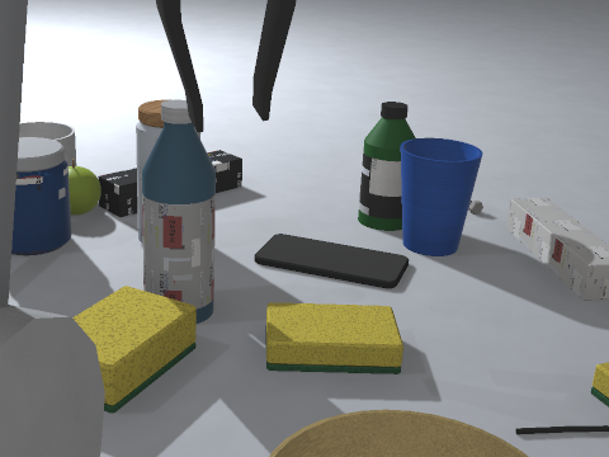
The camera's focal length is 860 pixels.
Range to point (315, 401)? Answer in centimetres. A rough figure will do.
67 cm
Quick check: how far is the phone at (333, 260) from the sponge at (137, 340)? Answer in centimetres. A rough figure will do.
29 cm
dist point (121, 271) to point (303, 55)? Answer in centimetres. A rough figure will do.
121 cm
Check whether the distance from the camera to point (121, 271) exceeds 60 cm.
yes
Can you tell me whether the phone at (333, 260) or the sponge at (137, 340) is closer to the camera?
the sponge
